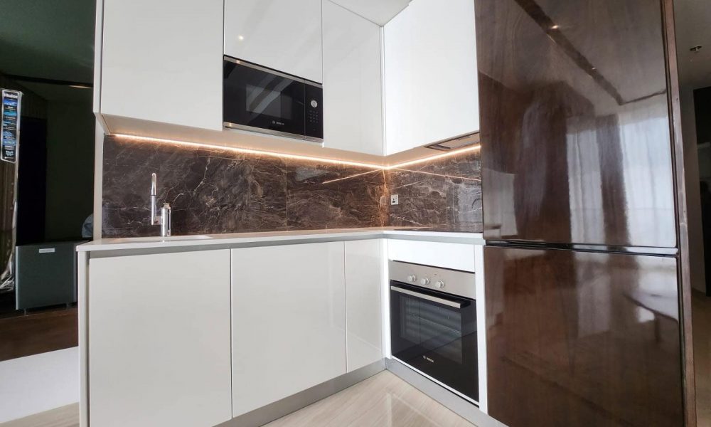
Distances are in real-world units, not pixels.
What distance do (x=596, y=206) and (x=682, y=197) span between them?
203 millimetres

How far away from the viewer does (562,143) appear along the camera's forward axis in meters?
1.11

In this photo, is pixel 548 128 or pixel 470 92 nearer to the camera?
pixel 548 128

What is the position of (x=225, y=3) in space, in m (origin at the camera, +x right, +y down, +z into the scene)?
(-0.69, -1.12, 1.57)

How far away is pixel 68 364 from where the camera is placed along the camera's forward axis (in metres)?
1.48

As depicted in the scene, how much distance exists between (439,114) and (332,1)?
1073 mm

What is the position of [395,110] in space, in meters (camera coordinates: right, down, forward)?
(0.29, -0.74, 2.13)

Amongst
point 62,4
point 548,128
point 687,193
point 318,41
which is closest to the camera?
point 687,193

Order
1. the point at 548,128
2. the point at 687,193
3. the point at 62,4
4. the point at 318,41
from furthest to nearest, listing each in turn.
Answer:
the point at 318,41 > the point at 62,4 > the point at 548,128 > the point at 687,193

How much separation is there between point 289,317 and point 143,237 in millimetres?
908

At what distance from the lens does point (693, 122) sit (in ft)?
3.42

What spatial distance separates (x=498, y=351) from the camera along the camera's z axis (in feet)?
4.26

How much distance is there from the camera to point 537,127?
46.8 inches

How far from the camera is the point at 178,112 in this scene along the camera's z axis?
1.45 meters

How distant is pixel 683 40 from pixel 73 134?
2.58 m

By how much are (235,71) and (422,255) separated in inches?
57.1

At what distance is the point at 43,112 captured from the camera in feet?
4.55

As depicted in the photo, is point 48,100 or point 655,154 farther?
point 48,100

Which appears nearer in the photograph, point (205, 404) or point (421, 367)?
point (205, 404)

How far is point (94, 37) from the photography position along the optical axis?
149cm

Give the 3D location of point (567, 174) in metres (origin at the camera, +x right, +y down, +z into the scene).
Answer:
(0.79, -0.15, 1.09)

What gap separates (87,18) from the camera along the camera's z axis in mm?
1458

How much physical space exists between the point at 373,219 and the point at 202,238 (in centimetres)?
148
